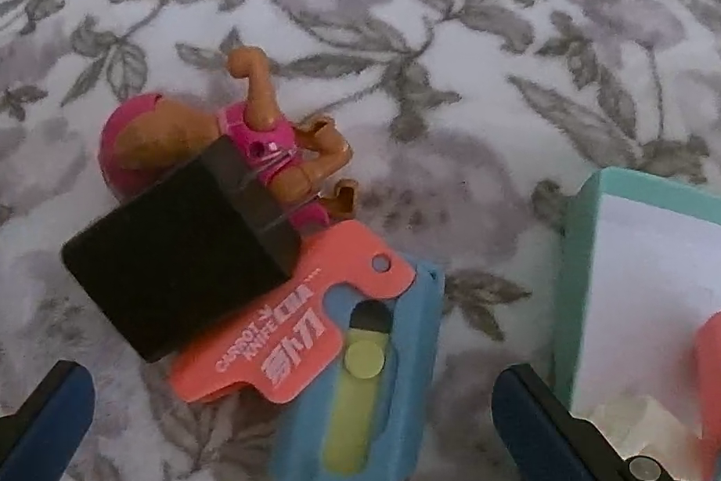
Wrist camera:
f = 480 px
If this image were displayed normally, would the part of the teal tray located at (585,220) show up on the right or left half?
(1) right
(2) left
1
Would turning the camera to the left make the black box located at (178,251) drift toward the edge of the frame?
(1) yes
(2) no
2
